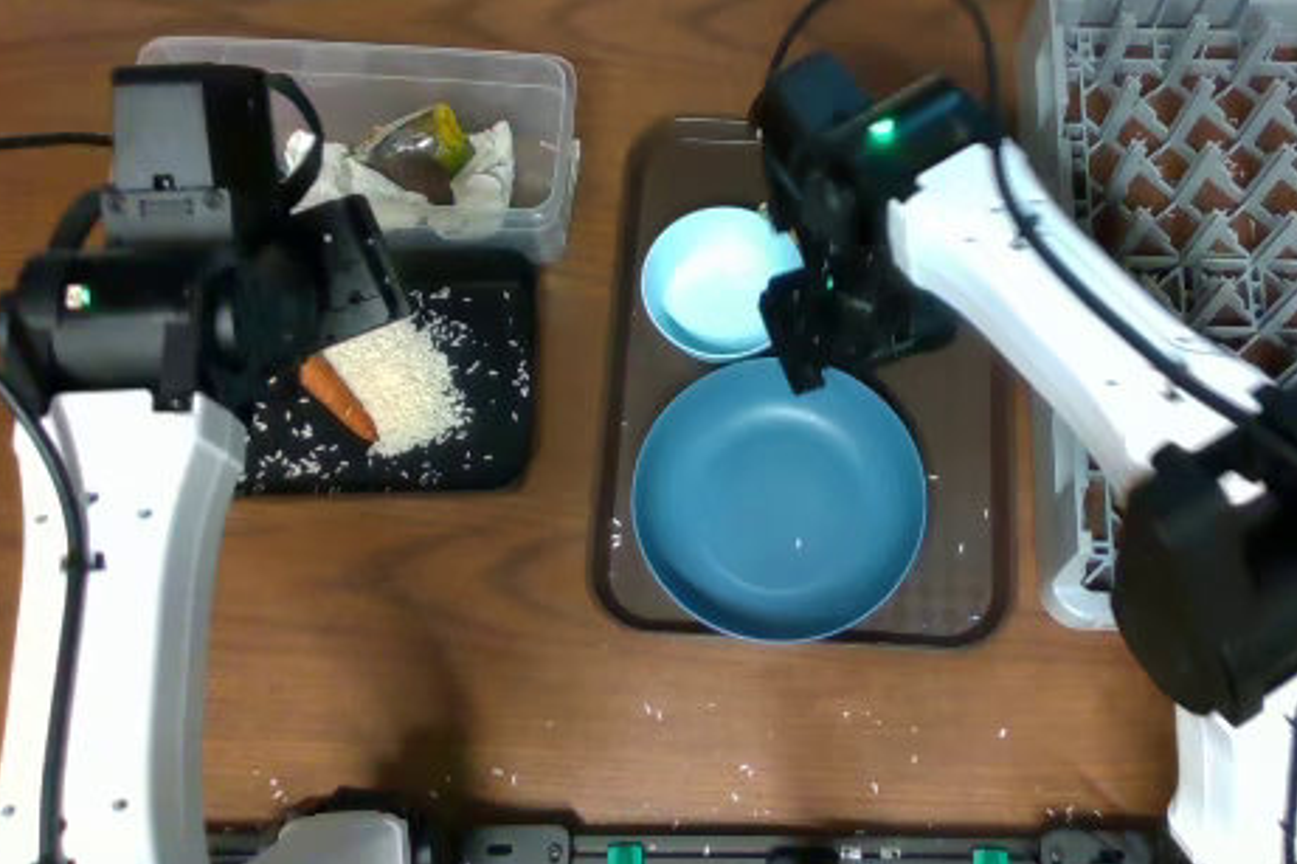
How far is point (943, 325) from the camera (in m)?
0.759
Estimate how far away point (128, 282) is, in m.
0.449
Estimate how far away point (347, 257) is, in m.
0.627
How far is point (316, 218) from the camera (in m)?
0.624
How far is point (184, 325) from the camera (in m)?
0.443
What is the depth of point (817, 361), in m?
0.744
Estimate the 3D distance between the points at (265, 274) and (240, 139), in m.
0.066
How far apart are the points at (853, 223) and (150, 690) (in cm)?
35.7
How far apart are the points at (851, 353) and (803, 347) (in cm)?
2.8
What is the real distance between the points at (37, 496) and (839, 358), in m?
0.438
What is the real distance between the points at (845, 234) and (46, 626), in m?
0.371
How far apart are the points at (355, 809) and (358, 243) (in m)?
0.305
